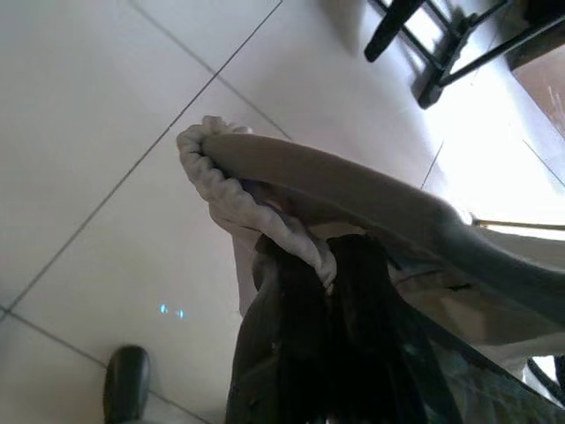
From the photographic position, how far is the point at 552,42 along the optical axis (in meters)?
1.018

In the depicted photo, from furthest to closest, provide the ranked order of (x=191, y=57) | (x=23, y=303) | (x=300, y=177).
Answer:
(x=191, y=57) → (x=23, y=303) → (x=300, y=177)

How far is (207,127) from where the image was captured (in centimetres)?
9.9

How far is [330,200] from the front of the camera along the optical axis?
0.249 feet

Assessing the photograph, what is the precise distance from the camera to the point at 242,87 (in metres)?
0.769

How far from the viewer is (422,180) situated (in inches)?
36.33

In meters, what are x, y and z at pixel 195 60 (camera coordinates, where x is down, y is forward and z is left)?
(-0.313, 0.731, 0.179)

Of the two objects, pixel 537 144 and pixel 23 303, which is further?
pixel 537 144

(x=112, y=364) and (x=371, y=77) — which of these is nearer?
(x=112, y=364)

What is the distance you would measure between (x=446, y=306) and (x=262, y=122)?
0.720 metres

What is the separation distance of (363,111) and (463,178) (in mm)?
350

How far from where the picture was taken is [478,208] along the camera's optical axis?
3.244ft

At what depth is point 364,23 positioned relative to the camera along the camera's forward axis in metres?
0.910

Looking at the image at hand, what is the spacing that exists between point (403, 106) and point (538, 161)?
1.790 ft

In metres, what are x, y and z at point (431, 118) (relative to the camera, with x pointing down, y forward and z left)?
(-0.254, 0.958, -0.399)

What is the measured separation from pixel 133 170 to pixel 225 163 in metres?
0.614

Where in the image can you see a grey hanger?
[354,191]

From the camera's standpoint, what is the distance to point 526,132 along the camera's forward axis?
1109 mm
